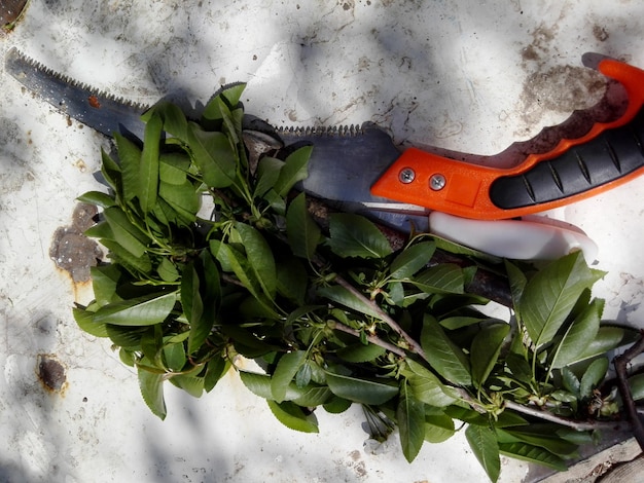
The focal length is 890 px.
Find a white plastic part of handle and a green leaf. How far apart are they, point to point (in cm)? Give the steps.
White plastic part of handle: at (513, 236), depth ~ 64.8 cm
Green leaf: at (149, 163), depth ~ 65.8 cm
Gap in the image plane ~ 27.1 cm
Depth gap = 65.8 - 64.8 = 1.0 cm
Total distance = sqrt(gap in the image plane**2 + depth gap**2) = sqrt(27.1**2 + 1.0**2) = 27.1 cm
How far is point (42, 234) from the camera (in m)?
0.778
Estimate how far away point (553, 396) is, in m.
0.649
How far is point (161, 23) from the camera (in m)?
0.732
